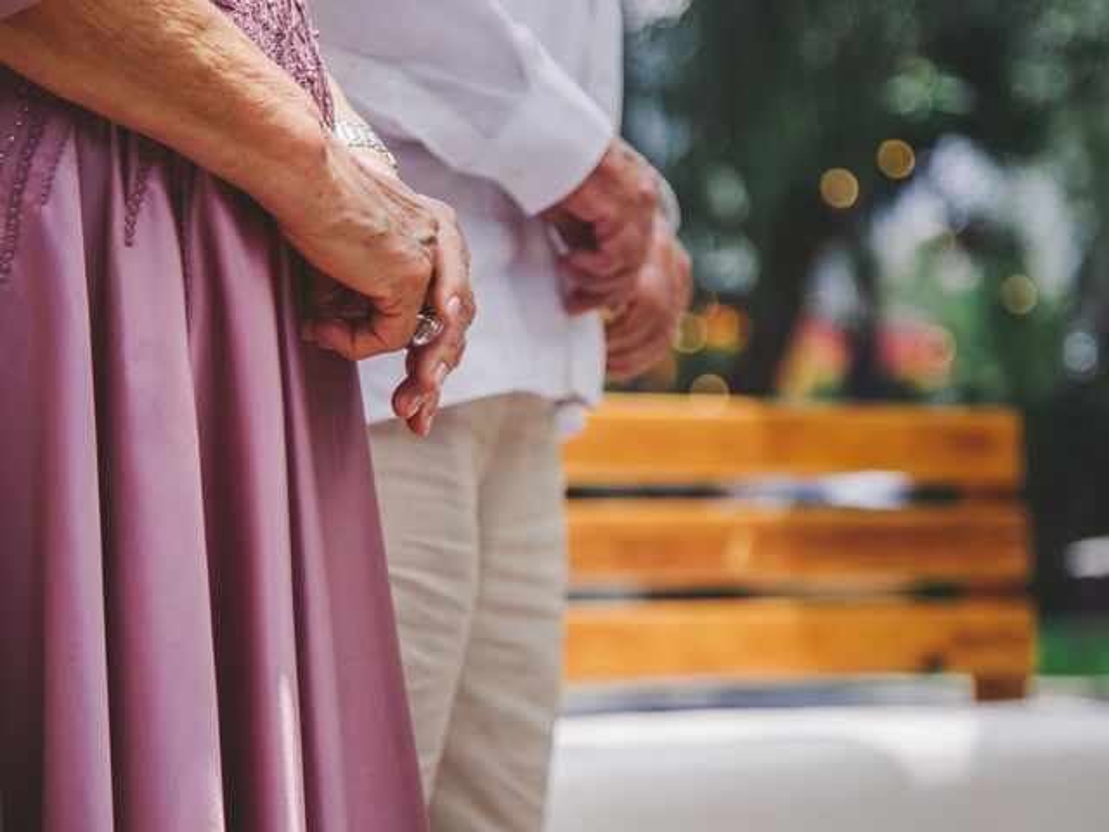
Please report how much more distance separates the camera from the wooden bench at (x=794, y=552) than from point (x=38, y=153). Reply in plain English.
It's 1.99 meters deeper.
From the camera, how far is the wooden slat at (x=792, y=444)? Reply in plain English.
3.22 meters from the camera.
Report the depth value at the shirt cuff at (x=546, y=143). Reply in plain English.
1.53 meters or so.
Depth of point (x=430, y=694) from the viewer? Reply in plain English.
Depth: 1.49 meters.
I need the actual distance from the wooden slat at (x=792, y=444) to the wooden bench at (x=794, y=552), not the on-screen one. Reply in plain English.
About 0.16 meters.
What depth does the camera see point (x=427, y=92) at? Reply in plain English.
Approximately 1.52 meters.
